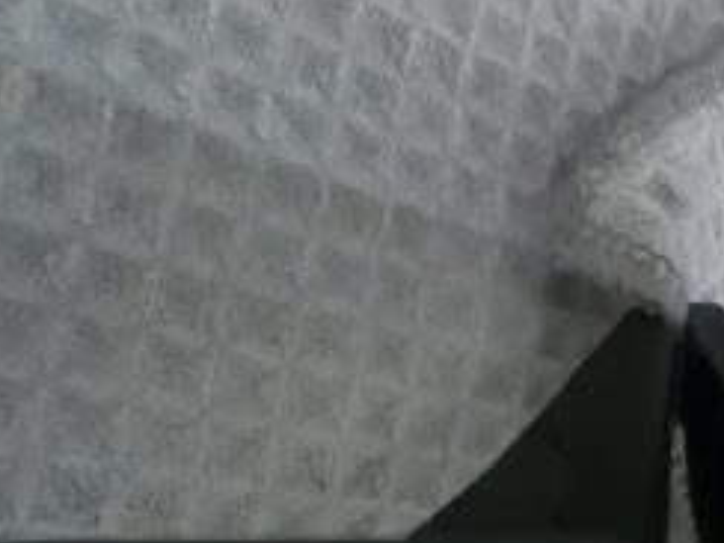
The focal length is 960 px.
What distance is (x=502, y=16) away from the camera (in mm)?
117

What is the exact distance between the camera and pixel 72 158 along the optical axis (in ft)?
0.320

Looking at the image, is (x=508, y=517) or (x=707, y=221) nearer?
(x=508, y=517)

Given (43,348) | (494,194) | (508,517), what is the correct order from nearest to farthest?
(508,517) < (43,348) < (494,194)

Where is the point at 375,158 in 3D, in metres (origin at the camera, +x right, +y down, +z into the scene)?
(0.002, -0.013, 0.112)

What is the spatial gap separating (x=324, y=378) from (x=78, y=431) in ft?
0.083

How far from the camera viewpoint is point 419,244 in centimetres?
11.6

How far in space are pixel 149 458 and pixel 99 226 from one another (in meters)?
0.024

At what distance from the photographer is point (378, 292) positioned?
0.373 feet

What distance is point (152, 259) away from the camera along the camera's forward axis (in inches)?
4.02

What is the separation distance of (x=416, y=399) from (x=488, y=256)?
0.019m

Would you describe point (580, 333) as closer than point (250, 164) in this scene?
No

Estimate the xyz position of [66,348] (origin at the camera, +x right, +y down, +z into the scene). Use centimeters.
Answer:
(-2.7, 0.7, 10.0)

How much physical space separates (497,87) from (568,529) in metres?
0.070

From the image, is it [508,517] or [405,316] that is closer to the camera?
[508,517]

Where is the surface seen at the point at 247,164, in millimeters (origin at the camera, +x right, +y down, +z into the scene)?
(-11, -11, 105)

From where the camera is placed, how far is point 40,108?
95 mm

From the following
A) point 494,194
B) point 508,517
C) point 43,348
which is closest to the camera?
point 508,517

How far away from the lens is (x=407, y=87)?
0.112 metres

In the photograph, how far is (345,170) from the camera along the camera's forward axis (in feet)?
0.361

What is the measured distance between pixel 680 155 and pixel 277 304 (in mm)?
58

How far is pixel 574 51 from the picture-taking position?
0.122 m

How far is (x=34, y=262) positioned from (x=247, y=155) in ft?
0.073
